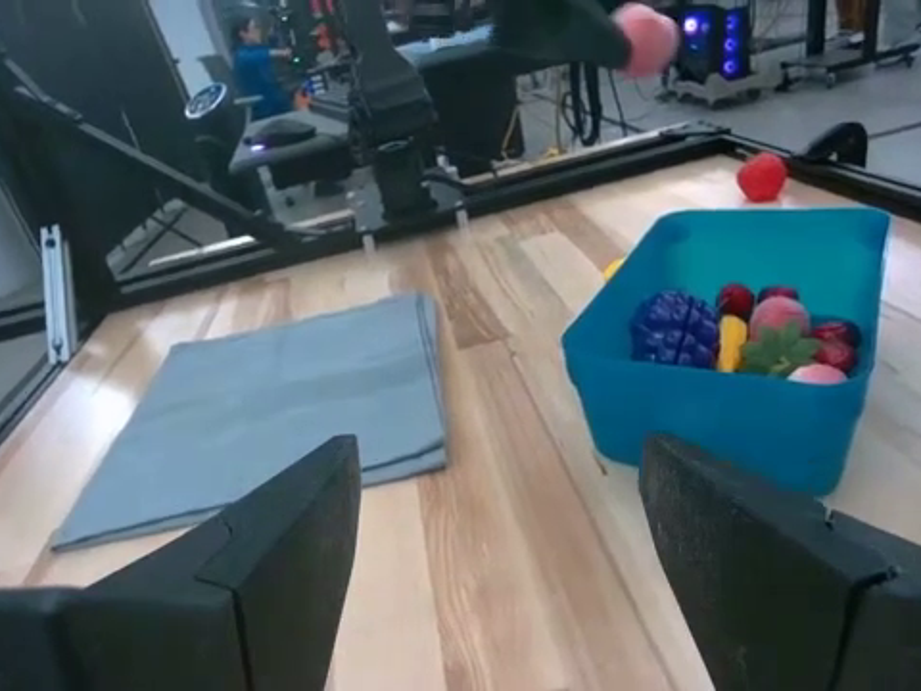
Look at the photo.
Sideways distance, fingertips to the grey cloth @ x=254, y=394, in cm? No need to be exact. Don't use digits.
Left by fifteen centimetres.

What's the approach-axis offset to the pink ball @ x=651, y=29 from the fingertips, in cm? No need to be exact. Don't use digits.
Twenty-four centimetres.

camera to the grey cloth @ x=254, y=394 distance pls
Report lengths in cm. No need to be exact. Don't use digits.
Forty-five centimetres.

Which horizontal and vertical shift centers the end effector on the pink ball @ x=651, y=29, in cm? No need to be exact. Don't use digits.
Right by nine centimetres and up by ten centimetres.

